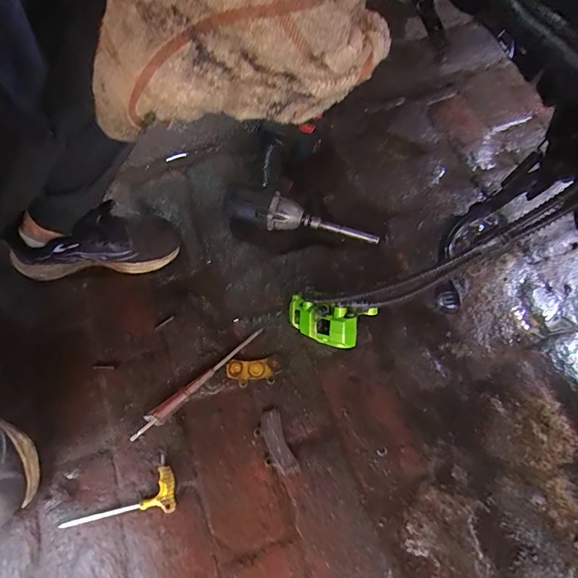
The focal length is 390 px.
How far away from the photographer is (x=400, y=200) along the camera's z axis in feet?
2.293

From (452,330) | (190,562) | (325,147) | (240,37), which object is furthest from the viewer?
(325,147)

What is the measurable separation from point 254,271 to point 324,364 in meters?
0.194

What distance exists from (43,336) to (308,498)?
471mm

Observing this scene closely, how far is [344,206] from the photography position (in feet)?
2.442

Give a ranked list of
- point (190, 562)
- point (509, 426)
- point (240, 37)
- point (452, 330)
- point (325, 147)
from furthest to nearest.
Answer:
point (325, 147)
point (452, 330)
point (509, 426)
point (190, 562)
point (240, 37)

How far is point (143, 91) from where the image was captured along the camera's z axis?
19.4 cm

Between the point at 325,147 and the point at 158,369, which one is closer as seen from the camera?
the point at 158,369

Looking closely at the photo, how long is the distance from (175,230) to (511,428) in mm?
584

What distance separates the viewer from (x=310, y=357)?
591mm

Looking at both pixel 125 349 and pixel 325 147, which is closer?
pixel 125 349

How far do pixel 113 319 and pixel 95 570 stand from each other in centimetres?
32.8

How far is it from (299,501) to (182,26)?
51.7 cm

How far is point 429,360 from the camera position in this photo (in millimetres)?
589

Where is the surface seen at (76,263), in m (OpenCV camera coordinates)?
(-0.334, -0.039, 0.616)

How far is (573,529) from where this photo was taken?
49.3cm

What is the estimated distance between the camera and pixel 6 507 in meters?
0.468

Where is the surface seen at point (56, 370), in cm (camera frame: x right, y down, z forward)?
(-35.3, 12.4, 59.4)

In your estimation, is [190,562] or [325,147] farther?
[325,147]

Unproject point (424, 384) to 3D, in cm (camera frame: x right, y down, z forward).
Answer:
(19.9, 14.0, 57.5)

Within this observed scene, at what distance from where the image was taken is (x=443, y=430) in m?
0.542

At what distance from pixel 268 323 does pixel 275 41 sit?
482 millimetres

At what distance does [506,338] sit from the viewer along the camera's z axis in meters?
0.597
